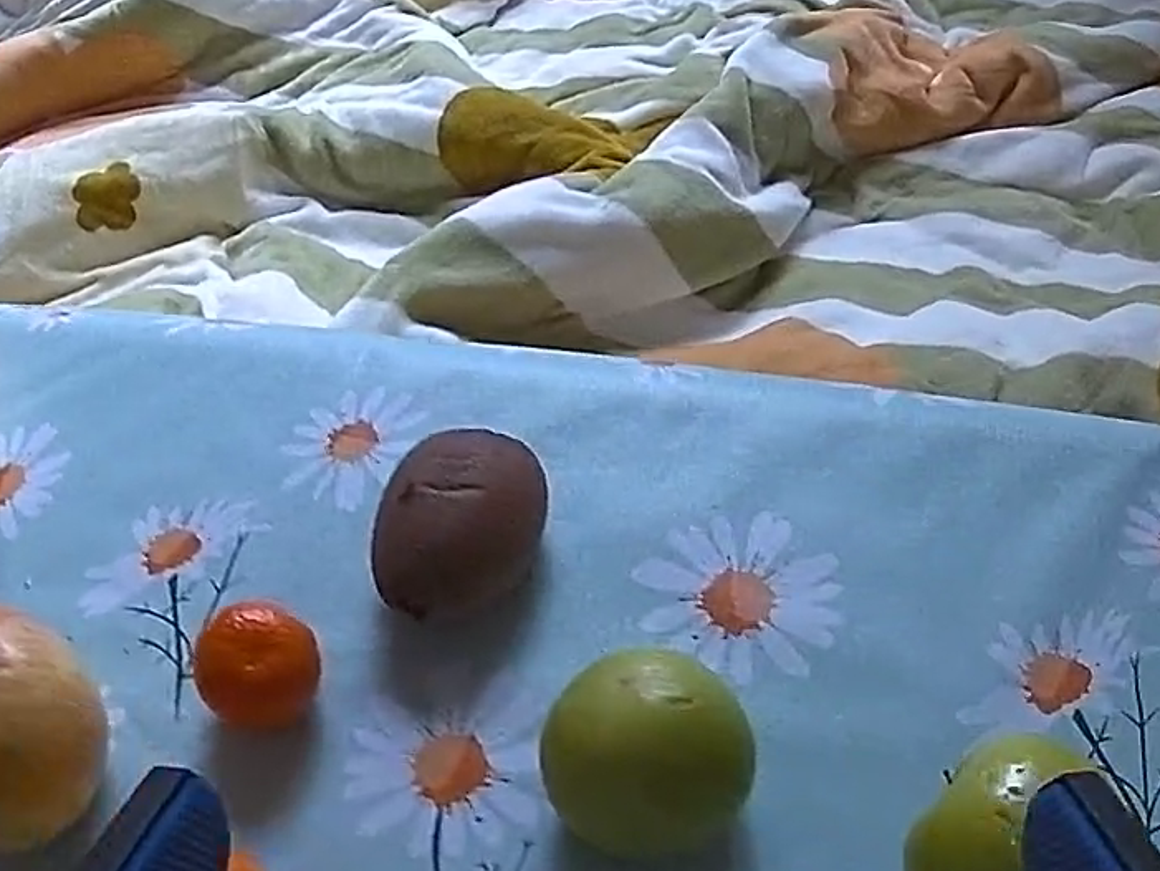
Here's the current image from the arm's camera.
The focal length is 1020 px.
[INFO] the green apple at (x=646, y=745) width across: 52 millimetres
[INFO] range to the green apple at (x=646, y=745): 232 millimetres
